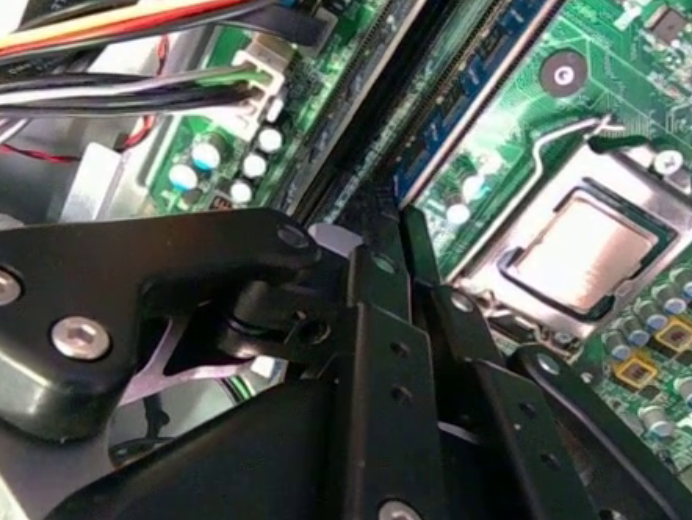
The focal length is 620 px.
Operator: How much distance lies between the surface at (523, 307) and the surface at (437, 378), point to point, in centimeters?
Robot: I'd say 8.7 centimeters.
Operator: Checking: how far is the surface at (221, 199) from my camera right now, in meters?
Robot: 0.176 meters or so.
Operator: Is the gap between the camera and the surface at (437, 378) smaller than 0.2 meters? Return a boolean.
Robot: True
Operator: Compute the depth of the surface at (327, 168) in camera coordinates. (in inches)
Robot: 6.7 inches, roughly.
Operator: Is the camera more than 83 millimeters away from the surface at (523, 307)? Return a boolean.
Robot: True
